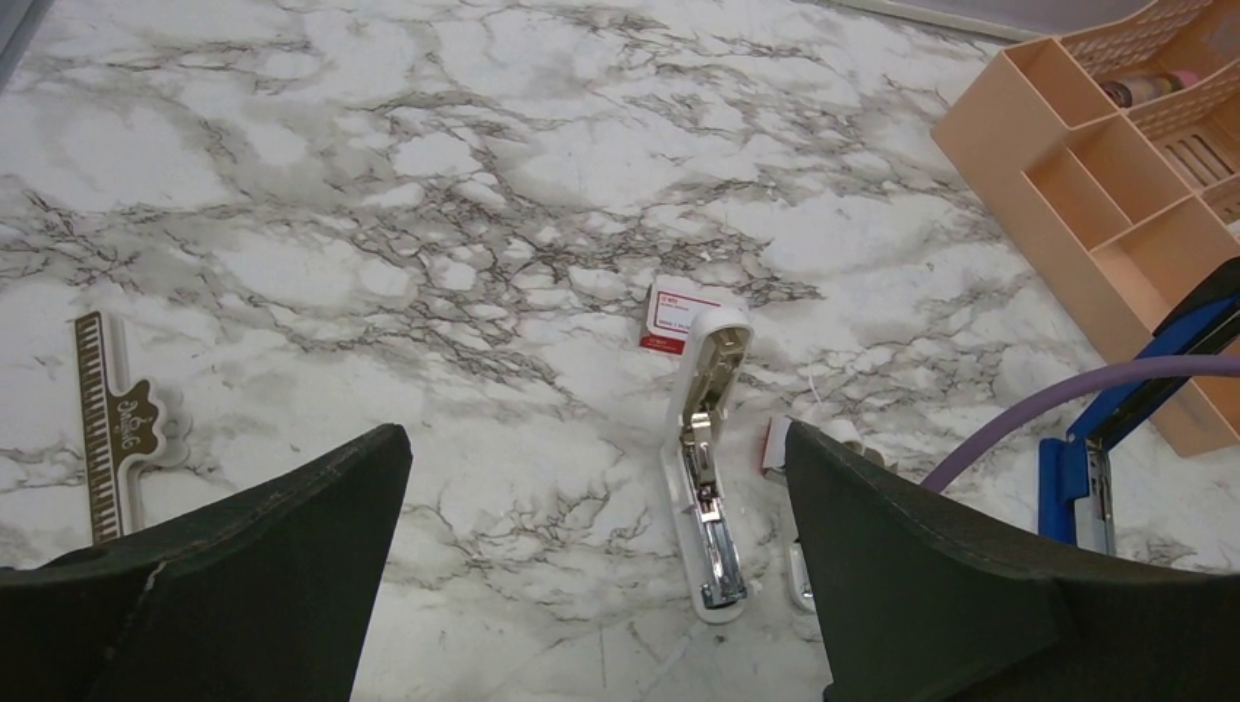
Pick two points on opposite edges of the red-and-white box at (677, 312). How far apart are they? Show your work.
Real span: about 4.3 cm
Edge pixels: (660, 350), (687, 291)
Apparent span = sqrt((687 - 660)^2 + (350 - 291)^2) = 65 px
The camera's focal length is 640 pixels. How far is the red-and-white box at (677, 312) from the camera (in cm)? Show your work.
Depth = focal length * real span / apparent span = 640 * 4.3 / 65 = 42.3 cm
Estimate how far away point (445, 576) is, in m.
0.33
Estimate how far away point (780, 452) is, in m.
0.39
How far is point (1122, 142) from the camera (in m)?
0.48
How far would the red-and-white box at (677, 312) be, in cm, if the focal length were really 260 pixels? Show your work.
Depth = focal length * real span / apparent span = 260 * 4.3 / 65 = 17.2 cm
